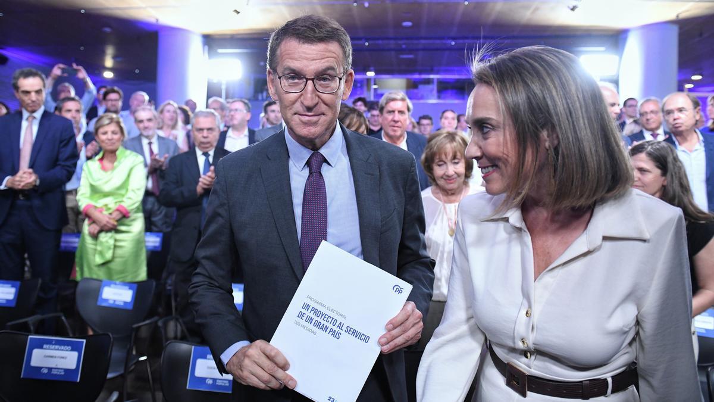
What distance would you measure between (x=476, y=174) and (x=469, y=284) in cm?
309

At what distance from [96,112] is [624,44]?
32.8 ft

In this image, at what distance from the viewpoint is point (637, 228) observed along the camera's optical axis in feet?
3.72

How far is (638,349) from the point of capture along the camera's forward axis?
3.96 ft

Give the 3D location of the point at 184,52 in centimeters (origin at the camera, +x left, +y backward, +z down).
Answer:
(355, -1090, -305)

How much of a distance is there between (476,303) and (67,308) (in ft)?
16.3

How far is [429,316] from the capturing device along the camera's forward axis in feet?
9.56

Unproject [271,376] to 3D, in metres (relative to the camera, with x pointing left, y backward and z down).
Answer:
(0.20, -1.27, 0.42)

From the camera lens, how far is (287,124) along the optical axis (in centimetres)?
145

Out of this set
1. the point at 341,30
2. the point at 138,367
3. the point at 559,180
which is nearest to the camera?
the point at 559,180

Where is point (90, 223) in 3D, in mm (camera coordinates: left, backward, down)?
(2137, -4254, 181)

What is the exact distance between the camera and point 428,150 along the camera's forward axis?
3.36m

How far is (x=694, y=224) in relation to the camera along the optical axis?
8.15ft

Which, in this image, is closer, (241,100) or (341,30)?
(341,30)

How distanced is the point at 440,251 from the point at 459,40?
9.18 m

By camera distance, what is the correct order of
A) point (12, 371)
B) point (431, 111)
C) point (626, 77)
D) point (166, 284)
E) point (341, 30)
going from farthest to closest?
point (431, 111) → point (626, 77) → point (166, 284) → point (12, 371) → point (341, 30)

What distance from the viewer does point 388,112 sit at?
14.4ft

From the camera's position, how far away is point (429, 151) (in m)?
3.34

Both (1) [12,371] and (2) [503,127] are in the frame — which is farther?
(1) [12,371]

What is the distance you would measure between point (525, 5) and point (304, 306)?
369 inches

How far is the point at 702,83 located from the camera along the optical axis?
14102 mm

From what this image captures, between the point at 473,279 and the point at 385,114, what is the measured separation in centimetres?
324

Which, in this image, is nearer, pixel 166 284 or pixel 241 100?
pixel 166 284
